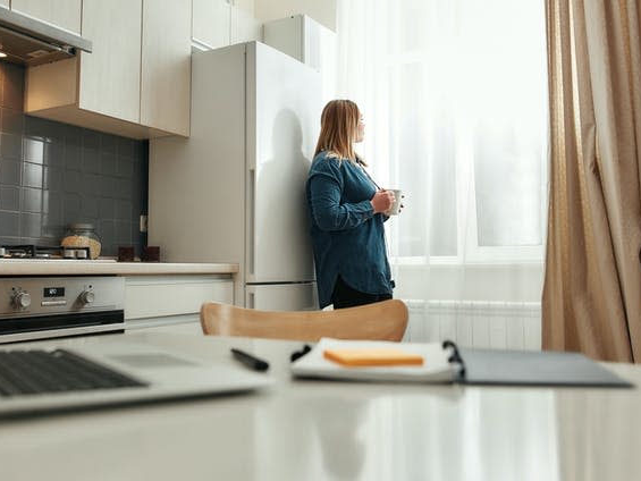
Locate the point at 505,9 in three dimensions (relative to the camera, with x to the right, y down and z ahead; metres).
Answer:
(0.87, -1.09, 2.91)

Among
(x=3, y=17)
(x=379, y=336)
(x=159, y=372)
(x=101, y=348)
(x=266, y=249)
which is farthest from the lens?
(x=266, y=249)

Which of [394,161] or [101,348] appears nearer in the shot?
[101,348]

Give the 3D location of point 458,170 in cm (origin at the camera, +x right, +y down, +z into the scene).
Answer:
(66, -33, 295)

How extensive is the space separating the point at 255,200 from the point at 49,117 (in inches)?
35.7

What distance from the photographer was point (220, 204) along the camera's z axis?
9.22 ft

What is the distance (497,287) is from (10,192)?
6.88 feet

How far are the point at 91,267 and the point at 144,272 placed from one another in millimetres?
235

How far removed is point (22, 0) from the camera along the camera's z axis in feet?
7.39

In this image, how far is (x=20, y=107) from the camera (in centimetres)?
259

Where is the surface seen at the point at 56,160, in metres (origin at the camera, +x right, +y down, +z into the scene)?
(-1.11, -0.34, 2.70)

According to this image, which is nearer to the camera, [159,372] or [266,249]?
[159,372]

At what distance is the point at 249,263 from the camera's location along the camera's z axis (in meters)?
2.70

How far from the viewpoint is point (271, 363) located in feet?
2.43

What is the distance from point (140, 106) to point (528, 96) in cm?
172

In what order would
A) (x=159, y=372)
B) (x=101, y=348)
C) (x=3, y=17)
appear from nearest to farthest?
(x=159, y=372), (x=101, y=348), (x=3, y=17)

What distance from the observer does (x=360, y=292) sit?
8.76 ft

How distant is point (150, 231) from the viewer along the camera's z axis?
3.05 metres

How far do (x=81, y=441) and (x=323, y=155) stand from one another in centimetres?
237

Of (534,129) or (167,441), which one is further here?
(534,129)

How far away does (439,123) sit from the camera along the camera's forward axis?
305 centimetres

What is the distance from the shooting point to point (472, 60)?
9.81ft

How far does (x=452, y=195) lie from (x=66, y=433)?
272 centimetres
